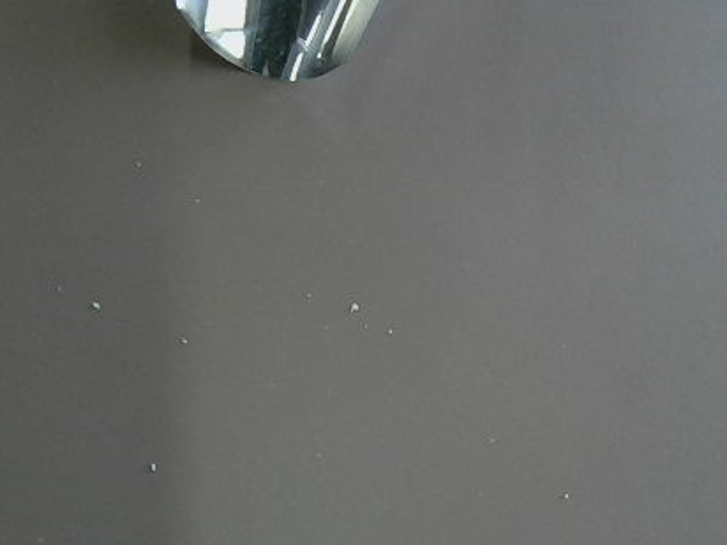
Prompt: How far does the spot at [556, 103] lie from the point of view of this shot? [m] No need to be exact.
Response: Around 0.33 meters.

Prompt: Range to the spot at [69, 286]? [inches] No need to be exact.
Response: The depth is 13 inches.

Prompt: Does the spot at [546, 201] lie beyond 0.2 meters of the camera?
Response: Yes.

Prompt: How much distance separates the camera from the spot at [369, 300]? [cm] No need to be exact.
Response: The depth is 34 centimeters.

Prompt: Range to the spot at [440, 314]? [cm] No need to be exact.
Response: It's roughly 34 centimeters from the lens.

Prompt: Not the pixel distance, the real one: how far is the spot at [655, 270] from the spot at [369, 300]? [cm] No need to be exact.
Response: About 12 centimeters, straight-line.

